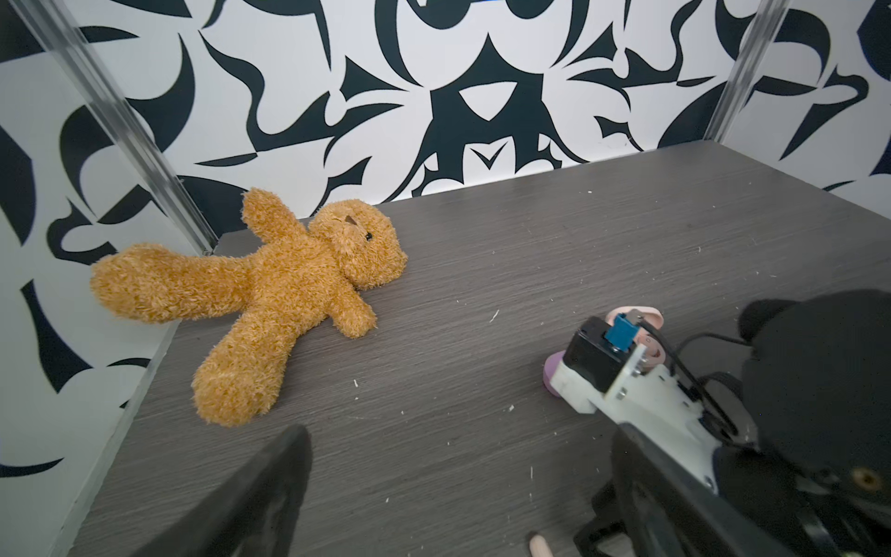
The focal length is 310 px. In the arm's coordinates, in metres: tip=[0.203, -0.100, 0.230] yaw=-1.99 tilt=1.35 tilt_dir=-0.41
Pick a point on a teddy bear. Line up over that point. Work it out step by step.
Teddy bear: pixel (295, 283)
Going straight down, the gripper lands: below the image
Error right in the image ≈ -0.203 m
Error up in the image ≈ 0.244 m
Image right, in the arm's axes = (cos(yaw), sin(yaw)) = (cos(-1.99), sin(-1.99)) = (-0.407, -0.913)
Image up, in the arm's axes = (-sin(yaw), cos(yaw)) = (0.913, -0.407)
Move = error right · image right + error up · image up = -0.203 · (-0.407, -0.913) + 0.244 · (0.913, -0.407) = (0.305, 0.086) m
New position = tip + move = (0.203, -0.100) + (0.305, 0.086) = (0.508, -0.014) m
Distance to move = √(0.305² + 0.086²) = 0.317 m
Already lined up (within 0.02 m)? 0.317 ≥ 0.02, so no
